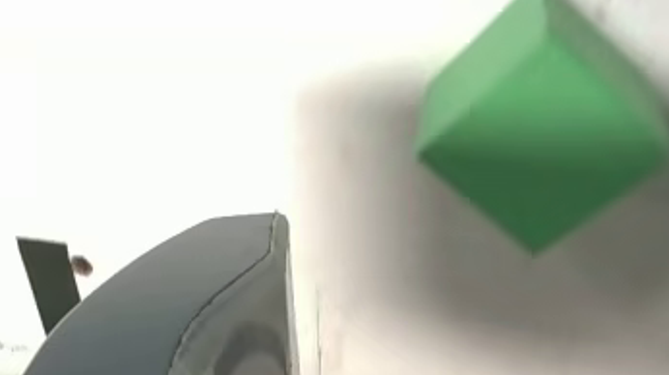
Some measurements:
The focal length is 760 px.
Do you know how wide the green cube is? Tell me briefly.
About 53 mm.
